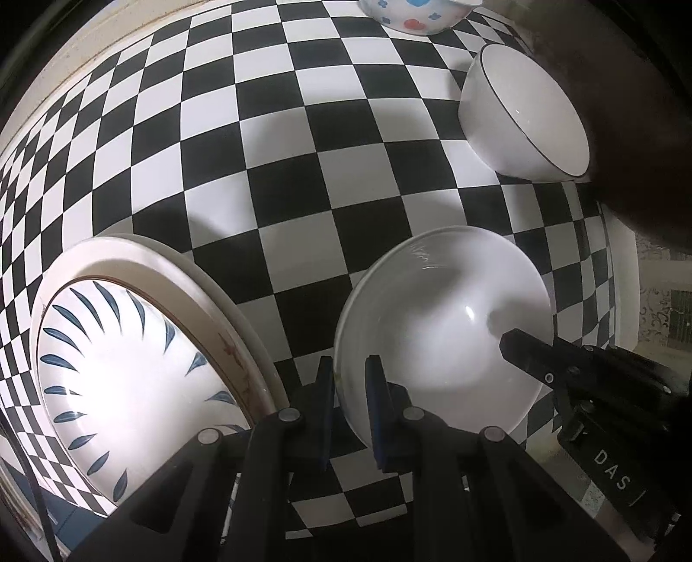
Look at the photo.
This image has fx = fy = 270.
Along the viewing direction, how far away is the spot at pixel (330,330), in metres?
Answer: Depth: 0.172 m.
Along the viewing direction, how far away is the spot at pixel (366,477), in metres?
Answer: Depth: 0.185 m.
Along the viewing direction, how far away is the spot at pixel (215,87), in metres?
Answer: Depth: 0.144 m.
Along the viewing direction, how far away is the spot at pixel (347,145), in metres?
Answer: Depth: 0.167 m.
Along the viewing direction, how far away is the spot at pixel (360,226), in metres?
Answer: Depth: 0.172 m.
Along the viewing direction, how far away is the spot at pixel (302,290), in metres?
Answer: Depth: 0.168 m.
